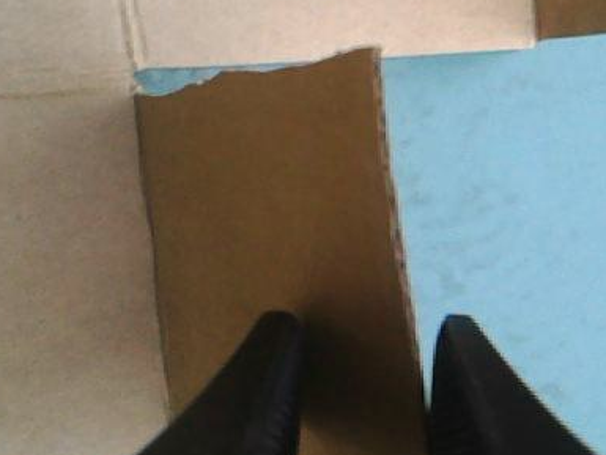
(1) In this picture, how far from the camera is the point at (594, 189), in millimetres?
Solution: 211 mm.
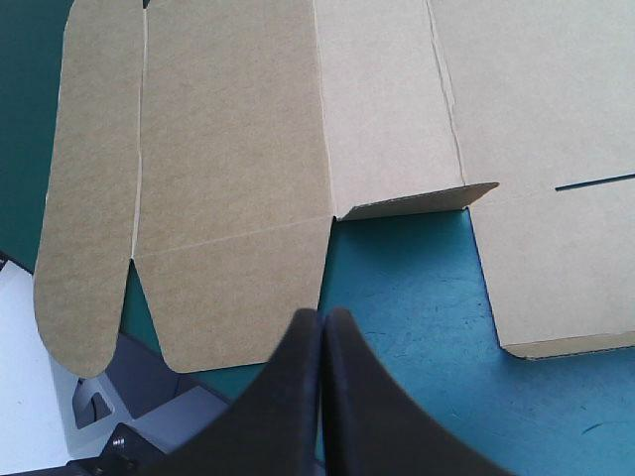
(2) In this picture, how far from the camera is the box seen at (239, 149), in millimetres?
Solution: 424 mm.
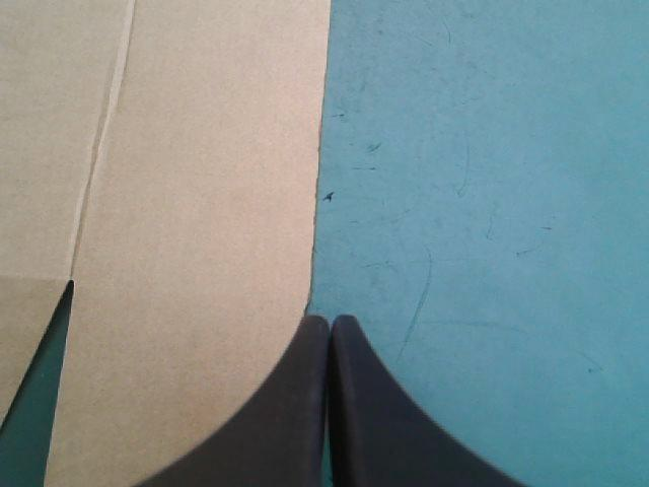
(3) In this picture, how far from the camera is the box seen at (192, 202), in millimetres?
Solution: 222 mm.
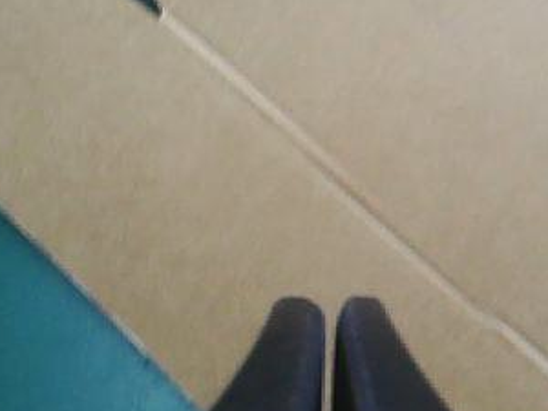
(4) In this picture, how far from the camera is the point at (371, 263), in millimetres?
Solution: 343 mm.
